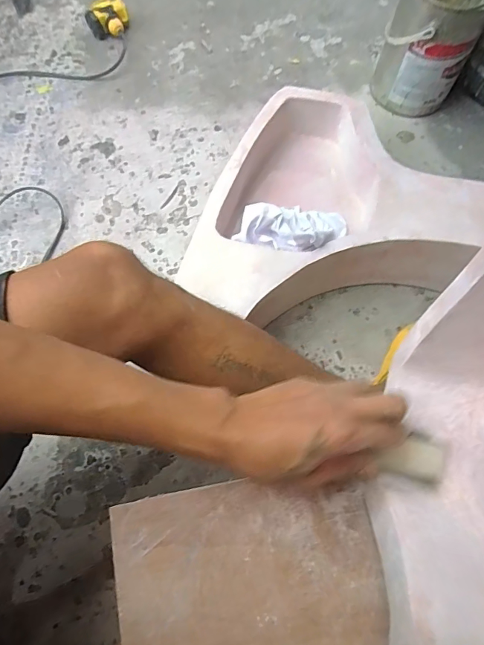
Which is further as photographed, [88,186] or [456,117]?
[456,117]

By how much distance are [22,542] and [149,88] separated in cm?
92.7

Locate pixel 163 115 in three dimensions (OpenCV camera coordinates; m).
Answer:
(-0.168, -0.436, 0.935)

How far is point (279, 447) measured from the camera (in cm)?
29.5

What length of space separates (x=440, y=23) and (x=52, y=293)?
817 mm

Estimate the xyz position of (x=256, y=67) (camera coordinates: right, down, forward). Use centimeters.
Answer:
(3.0, -57.0, 100.7)

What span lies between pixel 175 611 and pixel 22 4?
4.374ft

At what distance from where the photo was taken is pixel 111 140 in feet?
2.942

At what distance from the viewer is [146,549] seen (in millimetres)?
349

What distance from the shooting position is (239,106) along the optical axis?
949mm

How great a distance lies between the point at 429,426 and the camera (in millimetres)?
369

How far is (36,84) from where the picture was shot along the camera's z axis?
0.965 meters

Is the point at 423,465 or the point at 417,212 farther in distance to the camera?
the point at 417,212

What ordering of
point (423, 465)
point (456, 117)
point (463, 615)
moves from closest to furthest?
point (463, 615) < point (423, 465) < point (456, 117)

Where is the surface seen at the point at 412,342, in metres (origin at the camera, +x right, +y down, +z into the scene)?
(0.143, 0.018, 0.359)

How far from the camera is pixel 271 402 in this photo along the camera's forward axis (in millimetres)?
323

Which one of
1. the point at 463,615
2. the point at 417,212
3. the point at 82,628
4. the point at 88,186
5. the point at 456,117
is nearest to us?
the point at 463,615

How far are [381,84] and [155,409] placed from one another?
943 millimetres

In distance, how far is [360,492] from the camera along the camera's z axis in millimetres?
381

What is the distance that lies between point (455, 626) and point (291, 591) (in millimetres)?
153

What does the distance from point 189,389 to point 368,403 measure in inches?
5.26

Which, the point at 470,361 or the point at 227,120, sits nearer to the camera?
the point at 470,361

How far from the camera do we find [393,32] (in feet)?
2.829
